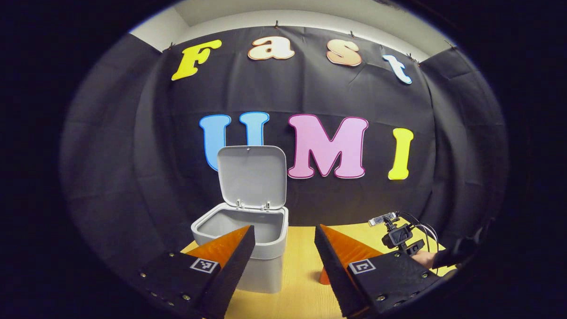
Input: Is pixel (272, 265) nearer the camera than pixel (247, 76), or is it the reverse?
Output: pixel (272, 265)
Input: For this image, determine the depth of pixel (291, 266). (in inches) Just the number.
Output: 16.8
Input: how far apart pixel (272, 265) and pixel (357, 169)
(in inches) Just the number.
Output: 22.6
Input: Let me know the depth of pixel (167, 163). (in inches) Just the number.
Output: 26.6
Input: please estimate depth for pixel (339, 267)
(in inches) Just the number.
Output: 2.6
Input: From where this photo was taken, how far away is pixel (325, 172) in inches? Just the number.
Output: 25.5
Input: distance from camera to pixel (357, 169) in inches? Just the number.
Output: 24.9
